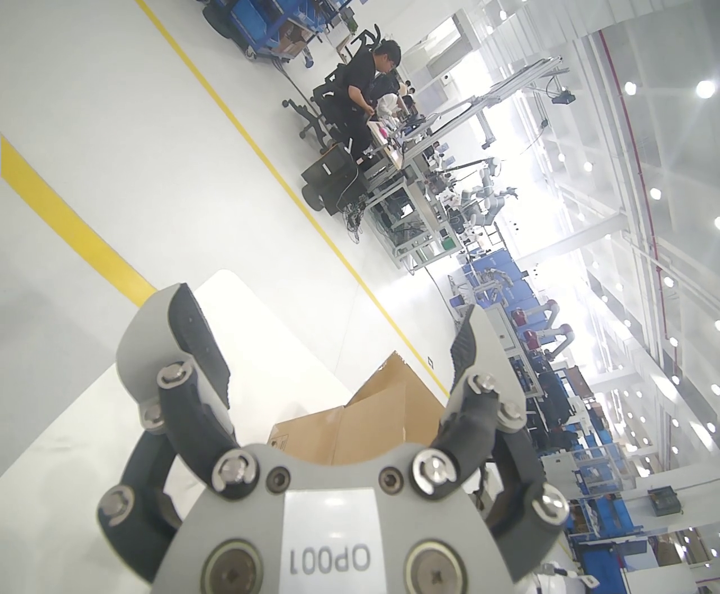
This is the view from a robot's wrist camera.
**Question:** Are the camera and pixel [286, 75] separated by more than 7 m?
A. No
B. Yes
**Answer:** A. No

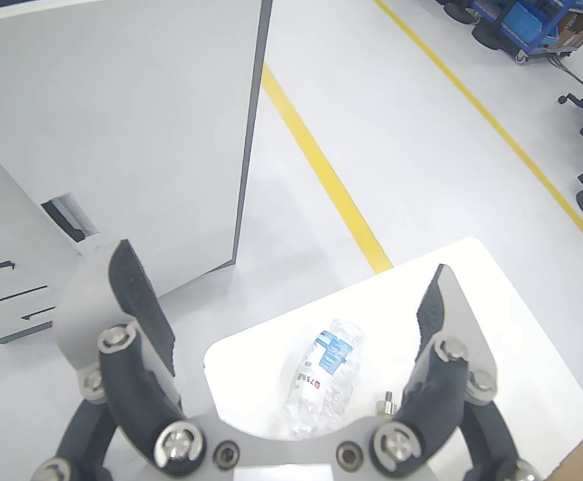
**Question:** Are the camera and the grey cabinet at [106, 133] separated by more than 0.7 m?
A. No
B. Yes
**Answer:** A. No

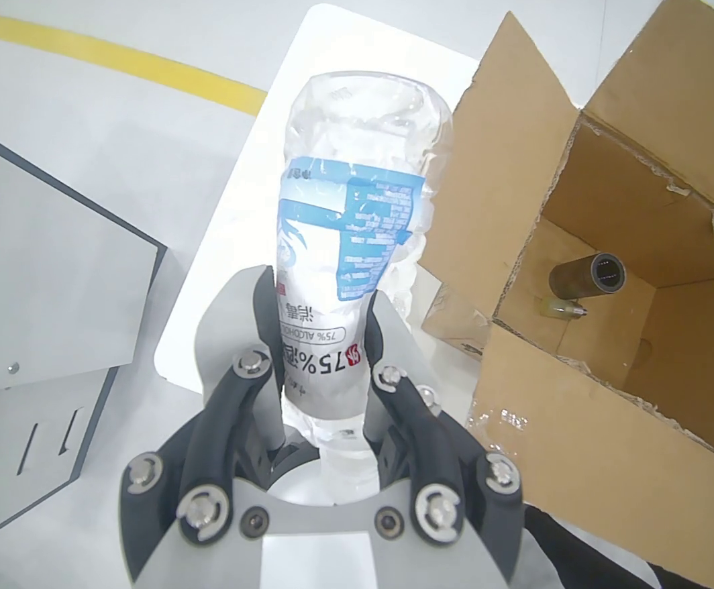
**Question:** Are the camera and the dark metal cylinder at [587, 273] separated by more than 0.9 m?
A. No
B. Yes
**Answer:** A. No

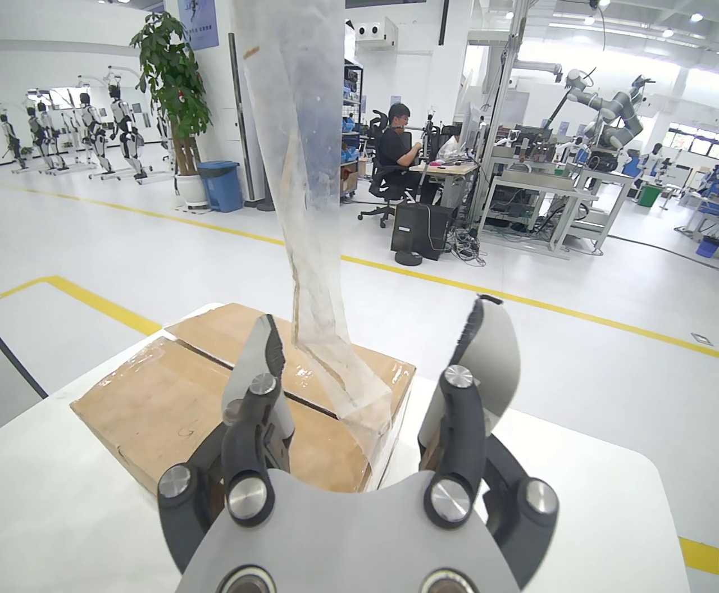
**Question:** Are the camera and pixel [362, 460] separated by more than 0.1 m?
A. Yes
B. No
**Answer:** A. Yes

